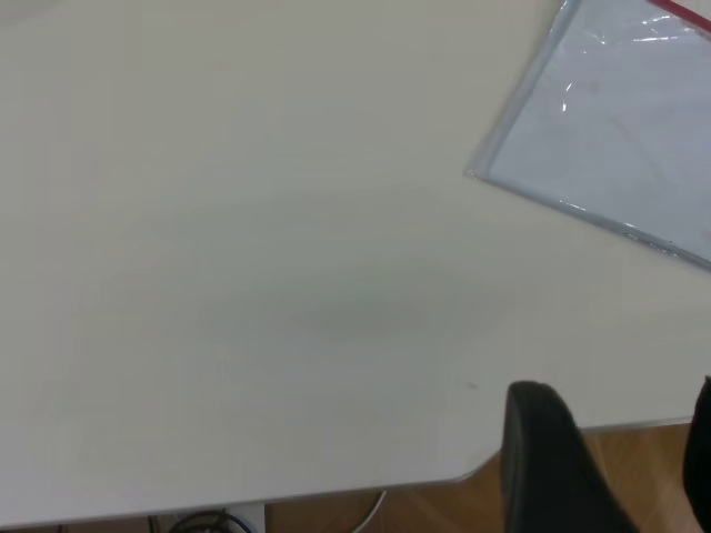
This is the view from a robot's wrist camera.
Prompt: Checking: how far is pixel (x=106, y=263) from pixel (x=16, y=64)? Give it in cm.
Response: 23.1

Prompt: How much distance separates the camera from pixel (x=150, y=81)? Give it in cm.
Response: 60.8

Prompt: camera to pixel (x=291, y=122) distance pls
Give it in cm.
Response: 58.7

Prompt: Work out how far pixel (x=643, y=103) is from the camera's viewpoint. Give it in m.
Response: 0.585

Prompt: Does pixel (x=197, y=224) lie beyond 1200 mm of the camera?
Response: no

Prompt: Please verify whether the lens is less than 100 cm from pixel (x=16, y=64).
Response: yes

